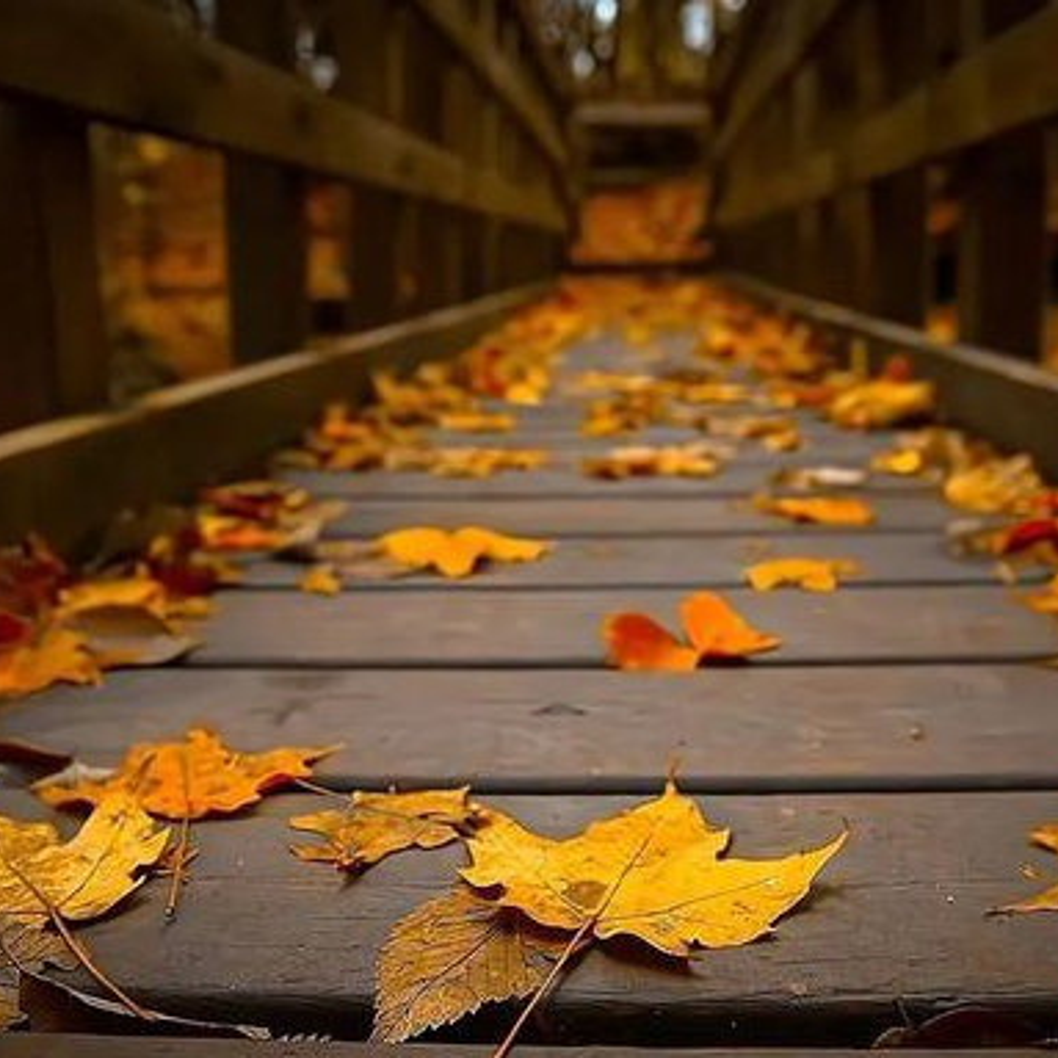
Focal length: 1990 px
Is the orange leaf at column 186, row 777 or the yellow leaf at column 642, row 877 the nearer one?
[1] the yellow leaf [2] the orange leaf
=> [1]
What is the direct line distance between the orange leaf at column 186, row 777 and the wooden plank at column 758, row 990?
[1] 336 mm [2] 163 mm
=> [1]
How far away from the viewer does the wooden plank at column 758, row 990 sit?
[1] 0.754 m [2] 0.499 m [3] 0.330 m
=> [1]
